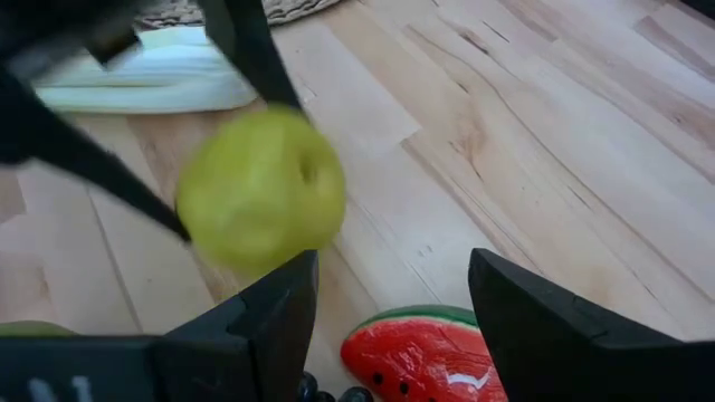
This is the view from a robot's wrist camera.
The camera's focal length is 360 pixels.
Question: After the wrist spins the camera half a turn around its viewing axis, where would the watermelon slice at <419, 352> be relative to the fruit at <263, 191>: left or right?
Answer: left

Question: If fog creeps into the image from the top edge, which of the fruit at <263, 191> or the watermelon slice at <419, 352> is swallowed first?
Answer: the fruit

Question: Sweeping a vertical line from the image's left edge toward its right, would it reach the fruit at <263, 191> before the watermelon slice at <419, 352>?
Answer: yes

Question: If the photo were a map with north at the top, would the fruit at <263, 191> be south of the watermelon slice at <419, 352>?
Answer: no

